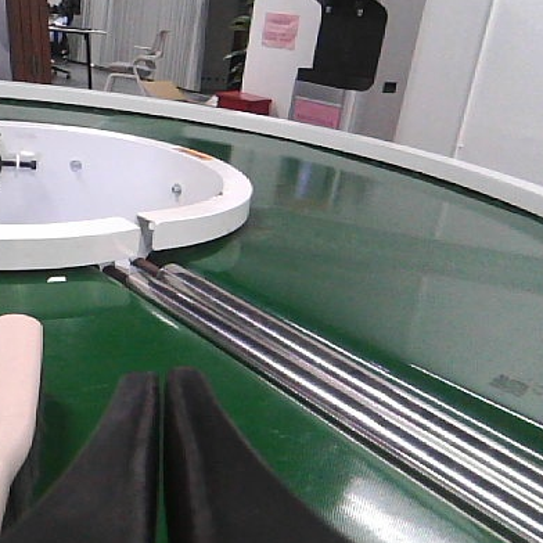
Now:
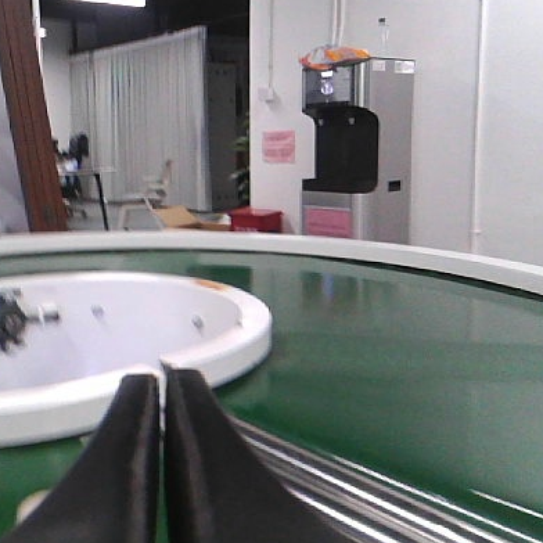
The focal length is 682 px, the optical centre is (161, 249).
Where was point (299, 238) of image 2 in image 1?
[288, 123]
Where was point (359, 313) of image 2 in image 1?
[336, 200]
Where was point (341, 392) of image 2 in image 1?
[308, 268]
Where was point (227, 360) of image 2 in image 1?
[204, 226]
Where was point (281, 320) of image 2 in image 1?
[259, 197]
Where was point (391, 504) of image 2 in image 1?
[342, 371]
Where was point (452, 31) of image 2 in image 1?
out of view
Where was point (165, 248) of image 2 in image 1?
[150, 115]
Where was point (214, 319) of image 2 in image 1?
[194, 187]
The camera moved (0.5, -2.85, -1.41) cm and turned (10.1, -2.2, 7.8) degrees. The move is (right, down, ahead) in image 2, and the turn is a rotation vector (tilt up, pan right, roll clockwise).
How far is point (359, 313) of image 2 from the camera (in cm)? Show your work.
Match in image 1: (336, 200)
Lens distortion: small
With the camera's turn undone = (336, 200) rotated by (-10.1, 2.2, -7.8) degrees = (364, 295)
Parallax in y = 295 − 313 = -18 px
Pixels from centre = 295 − 249 = 46 px
Depth = (focal length × move down − pixels from centre × move ahead) ÷ parallax = (682 × (-2.85) − 46 × (-1.41)) ÷ (-18) = (-1943.7 − (-64.86)) ÷ (-18) = -1878.84 ÷ (-18) = 104.4 cm
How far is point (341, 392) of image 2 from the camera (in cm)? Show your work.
Match in image 1: (308, 268)
Lens distortion: small
With the camera's turn undone = (308, 268) rotated by (-10.1, 2.2, -7.8) degrees = (348, 368)
Parallax in y = 368 − 392 = -24 px
Pixels from centre = 368 − 249 = 119 px
Depth = (focal length × move down − pixels from centre × move ahead) ÷ parallax = (682 × (-2.85) − 119 × (-1.41)) ÷ (-24) = (-1943.7 − (-167.79)) ÷ (-24) = -1775.91 ÷ (-24) = 74.0 cm
